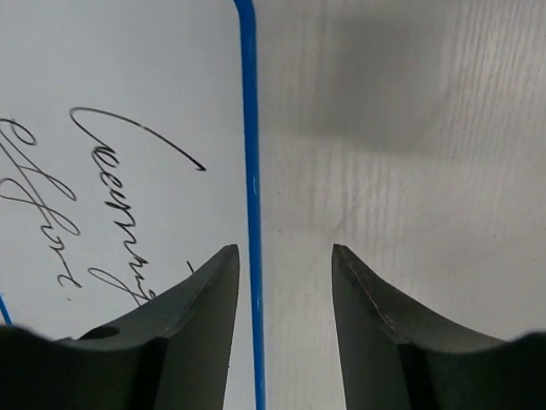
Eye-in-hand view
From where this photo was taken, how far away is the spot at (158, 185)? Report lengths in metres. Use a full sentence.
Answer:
The estimated depth of the spot at (158, 185) from the camera is 0.228 m.
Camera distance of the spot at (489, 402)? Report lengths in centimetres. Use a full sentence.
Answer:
The camera is separated from the spot at (489, 402) by 3.8 cm.
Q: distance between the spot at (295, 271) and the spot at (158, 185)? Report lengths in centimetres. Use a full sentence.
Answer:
The estimated distance from the spot at (158, 185) to the spot at (295, 271) is 9.0 cm.
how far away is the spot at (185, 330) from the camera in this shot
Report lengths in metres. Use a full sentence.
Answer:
Measured from the camera, the spot at (185, 330) is 0.077 m away.
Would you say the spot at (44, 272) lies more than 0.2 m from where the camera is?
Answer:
yes
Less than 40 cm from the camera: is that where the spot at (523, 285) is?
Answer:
yes
